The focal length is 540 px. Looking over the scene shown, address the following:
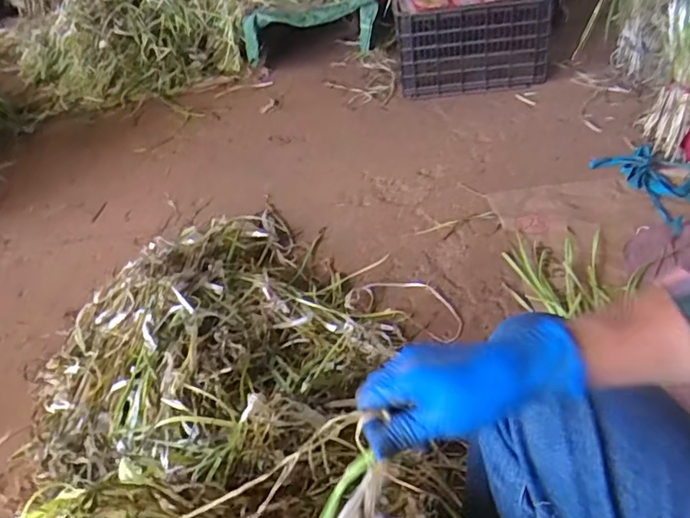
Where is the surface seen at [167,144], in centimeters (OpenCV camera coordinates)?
(-56.7, -36.6, 177.3)

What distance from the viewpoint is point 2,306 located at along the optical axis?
4.243ft

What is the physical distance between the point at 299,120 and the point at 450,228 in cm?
73.8

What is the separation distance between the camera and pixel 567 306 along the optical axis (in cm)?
100.7

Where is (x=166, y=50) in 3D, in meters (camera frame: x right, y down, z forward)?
(-0.659, -0.773, 2.052)

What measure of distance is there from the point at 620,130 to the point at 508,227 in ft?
1.716

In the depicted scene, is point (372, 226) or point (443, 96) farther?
point (443, 96)

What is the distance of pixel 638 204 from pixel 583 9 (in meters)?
0.983

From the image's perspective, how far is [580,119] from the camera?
5.261 ft

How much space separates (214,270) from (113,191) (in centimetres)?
60.3

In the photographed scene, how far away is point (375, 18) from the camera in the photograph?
1945 mm

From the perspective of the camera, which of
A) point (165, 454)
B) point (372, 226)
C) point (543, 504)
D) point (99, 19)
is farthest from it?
point (99, 19)

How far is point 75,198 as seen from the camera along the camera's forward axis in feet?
5.167

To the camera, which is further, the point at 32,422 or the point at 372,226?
the point at 372,226

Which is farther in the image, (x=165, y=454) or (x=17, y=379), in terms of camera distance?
(x=17, y=379)

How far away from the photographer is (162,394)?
0.903 metres

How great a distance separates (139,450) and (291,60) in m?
1.613

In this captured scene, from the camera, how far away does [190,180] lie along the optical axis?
5.229 feet

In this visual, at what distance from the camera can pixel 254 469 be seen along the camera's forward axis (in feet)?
2.664

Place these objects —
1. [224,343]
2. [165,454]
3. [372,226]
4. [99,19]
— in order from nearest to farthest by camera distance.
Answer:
[165,454] < [224,343] < [372,226] < [99,19]

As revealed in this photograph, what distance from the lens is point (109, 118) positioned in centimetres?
186.7

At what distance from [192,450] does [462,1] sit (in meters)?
1.471

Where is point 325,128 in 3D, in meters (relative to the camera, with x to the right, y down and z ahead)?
(-0.061, -0.409, 1.709)
